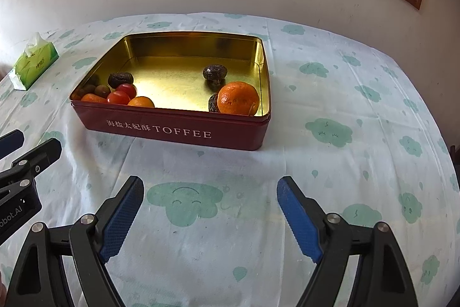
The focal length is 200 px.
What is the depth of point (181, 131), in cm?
19.6
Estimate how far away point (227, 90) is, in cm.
18.8
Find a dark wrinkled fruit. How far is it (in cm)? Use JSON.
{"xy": [116, 78], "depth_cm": 24.8}
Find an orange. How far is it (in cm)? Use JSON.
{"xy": [238, 97], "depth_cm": 18.2}
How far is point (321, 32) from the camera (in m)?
0.423
